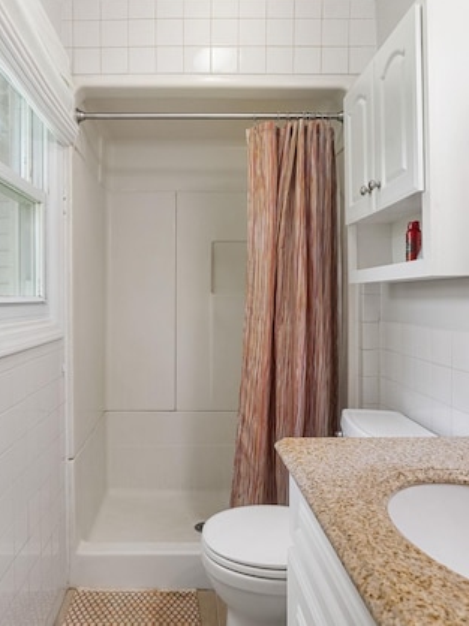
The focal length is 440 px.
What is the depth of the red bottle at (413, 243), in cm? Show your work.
Opposite edges: (413, 220), (413, 261)
Real span ~ 12.2 cm
Apparent span = 261 - 220 = 41 px
Depth = focal length * real span / apparent span = 440 * 12.2 / 41 = 130.9 cm
